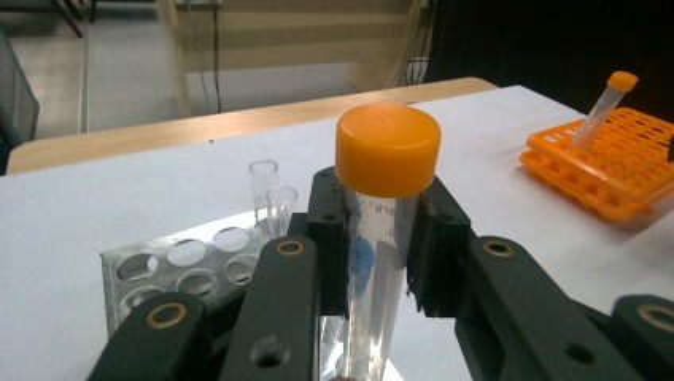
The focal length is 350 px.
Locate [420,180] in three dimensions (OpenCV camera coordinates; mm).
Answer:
(18, -2, 74)

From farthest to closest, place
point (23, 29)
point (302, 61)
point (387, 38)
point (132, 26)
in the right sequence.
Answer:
point (132, 26)
point (23, 29)
point (387, 38)
point (302, 61)

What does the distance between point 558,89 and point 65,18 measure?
11.419 feet

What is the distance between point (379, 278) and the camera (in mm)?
89

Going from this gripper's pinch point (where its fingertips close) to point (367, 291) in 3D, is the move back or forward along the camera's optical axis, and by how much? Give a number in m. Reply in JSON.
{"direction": "back", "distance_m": 0.022}

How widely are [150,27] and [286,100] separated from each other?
1.963m

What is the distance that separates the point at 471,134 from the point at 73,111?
1.994 m

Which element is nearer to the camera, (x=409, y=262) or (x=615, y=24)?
(x=409, y=262)

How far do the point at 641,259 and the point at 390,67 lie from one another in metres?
1.790

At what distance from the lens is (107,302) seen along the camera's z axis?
0.153 metres

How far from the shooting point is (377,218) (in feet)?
0.259

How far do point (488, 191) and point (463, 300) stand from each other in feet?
1.092

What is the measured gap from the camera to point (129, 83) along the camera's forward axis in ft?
6.824

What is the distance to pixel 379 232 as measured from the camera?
0.266 ft

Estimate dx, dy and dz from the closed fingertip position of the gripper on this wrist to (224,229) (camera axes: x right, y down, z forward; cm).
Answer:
(-7.3, 1.6, 8.3)

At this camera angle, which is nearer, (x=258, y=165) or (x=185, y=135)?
(x=258, y=165)

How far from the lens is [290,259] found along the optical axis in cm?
7.0

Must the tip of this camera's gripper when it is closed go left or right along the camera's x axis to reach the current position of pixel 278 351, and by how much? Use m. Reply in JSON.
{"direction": "left", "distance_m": 0.019}

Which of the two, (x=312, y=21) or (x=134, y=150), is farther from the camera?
(x=312, y=21)

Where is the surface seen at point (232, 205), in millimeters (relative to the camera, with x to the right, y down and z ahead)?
(-94, 15, 315)

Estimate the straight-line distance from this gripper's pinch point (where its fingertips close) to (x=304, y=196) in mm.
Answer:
228

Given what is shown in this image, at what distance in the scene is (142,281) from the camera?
0.162 meters

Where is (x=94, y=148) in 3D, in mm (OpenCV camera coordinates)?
(-282, -48, 400)

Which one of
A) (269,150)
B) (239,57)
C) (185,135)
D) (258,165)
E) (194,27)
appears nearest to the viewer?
(258,165)

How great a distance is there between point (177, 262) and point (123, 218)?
0.154m

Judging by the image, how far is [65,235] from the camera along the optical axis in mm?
267

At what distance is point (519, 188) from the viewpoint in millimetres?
391
